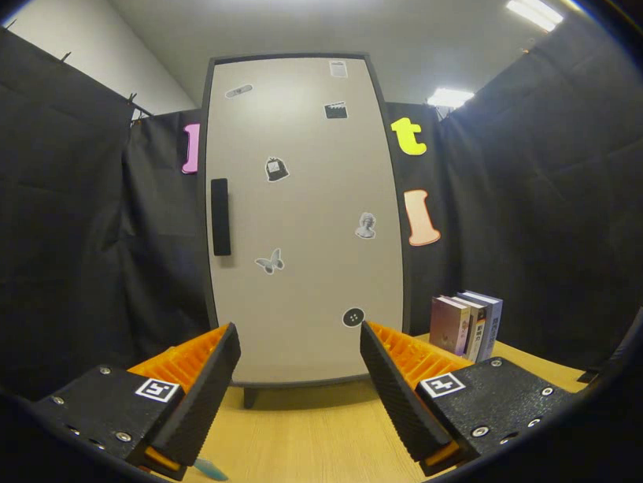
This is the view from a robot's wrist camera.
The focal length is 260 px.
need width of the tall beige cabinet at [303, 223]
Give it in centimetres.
About 34.0 cm, judging by the image.
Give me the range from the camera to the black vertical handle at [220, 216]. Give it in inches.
Around 16.0 in.
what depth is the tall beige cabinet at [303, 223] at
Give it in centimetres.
43.4 cm, roughly.
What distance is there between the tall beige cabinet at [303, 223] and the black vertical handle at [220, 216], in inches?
My estimate is 5.4 in.
